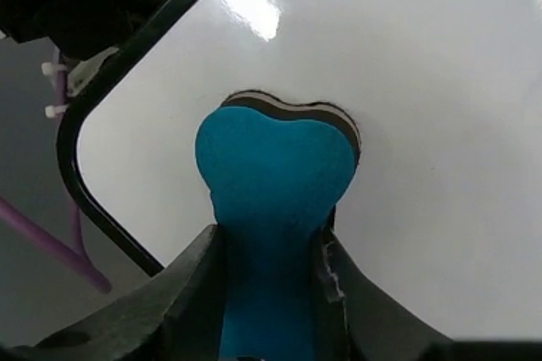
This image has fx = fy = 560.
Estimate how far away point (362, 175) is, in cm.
15.6
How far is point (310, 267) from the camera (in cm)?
13.8
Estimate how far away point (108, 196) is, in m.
0.167
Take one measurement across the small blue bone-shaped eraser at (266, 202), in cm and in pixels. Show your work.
Physical span ~ 6.9 cm
Edges: (239, 356), (285, 103)
Apparent span = sqrt((285 - 239)**2 + (356 - 103)**2) = 257 px
